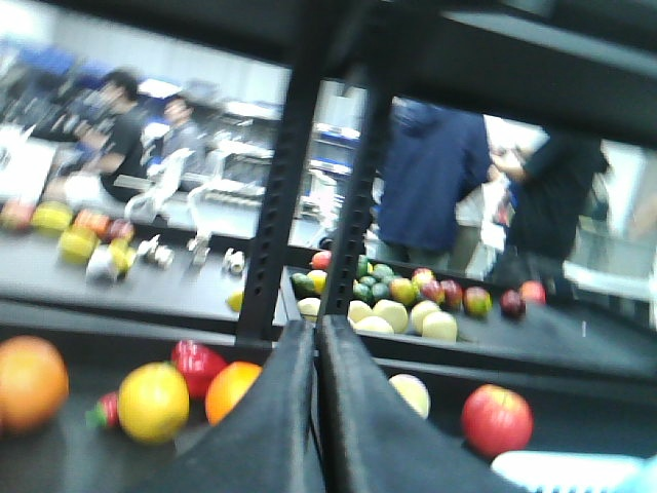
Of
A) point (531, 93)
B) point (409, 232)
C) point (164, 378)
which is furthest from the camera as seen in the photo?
point (409, 232)

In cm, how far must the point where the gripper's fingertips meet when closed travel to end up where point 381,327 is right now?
92.1

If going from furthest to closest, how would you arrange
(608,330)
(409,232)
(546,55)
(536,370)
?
(409,232)
(608,330)
(536,370)
(546,55)

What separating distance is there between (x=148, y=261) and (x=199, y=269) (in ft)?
0.46

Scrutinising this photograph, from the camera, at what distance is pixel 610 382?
3.377 feet

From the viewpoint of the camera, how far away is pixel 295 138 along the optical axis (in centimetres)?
79.4

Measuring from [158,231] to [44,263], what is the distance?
0.41m

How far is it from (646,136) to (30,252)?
1370 mm

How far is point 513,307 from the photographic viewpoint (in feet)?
5.09

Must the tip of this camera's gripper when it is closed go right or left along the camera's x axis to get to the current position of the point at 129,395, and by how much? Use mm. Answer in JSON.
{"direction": "left", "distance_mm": 225}

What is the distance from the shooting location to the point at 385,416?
0.08m

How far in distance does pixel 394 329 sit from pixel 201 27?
752 millimetres

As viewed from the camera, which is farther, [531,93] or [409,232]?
[409,232]

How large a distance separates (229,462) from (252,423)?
0.42 inches

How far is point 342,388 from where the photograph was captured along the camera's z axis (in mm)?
84

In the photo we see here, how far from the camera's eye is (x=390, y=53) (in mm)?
650

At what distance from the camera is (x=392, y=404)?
0.08m

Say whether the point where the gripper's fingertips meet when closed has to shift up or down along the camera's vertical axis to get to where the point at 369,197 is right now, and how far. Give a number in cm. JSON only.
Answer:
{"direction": "up", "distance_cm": 7.1}

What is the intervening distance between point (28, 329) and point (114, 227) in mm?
765

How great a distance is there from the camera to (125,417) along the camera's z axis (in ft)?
2.00

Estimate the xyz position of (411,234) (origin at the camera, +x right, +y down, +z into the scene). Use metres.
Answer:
(0.425, 0.050, 2.267)

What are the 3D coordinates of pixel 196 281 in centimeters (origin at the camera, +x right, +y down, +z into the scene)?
(-31.0, 15.1, 131.2)

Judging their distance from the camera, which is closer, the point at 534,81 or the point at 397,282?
the point at 534,81

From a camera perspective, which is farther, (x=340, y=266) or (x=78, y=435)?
(x=340, y=266)

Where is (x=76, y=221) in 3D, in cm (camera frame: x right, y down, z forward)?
(-69.6, -0.6, 147.9)

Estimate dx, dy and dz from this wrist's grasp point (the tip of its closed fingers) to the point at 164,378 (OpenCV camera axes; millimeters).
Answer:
(-189, 163, 514)

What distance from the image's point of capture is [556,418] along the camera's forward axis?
90.3cm
